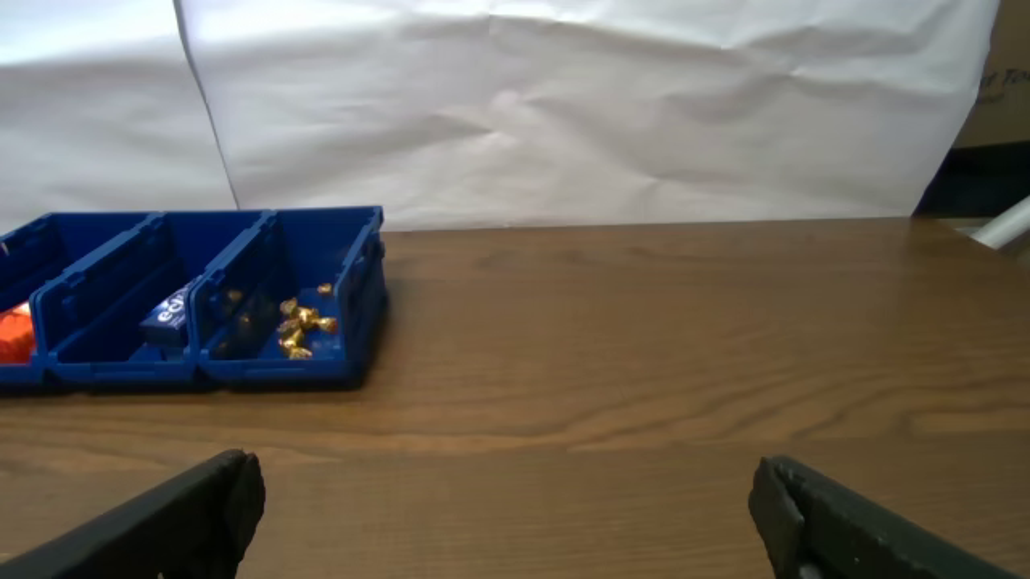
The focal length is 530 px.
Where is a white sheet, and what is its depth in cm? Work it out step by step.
Pixel: (491, 111)
Edges: (214, 114), (966, 114)
Apparent span = 966 − 214 = 752 px
Physical span ≈ 81.0 cm
Distance from the camera = focal length × physical span / apparent span = 530 × 81.0 / 752 = 57.1 cm
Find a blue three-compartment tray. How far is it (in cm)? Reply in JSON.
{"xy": [94, 266], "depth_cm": 37.2}
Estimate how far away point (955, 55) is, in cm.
55.1
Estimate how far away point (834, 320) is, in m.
0.452
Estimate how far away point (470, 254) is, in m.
0.569
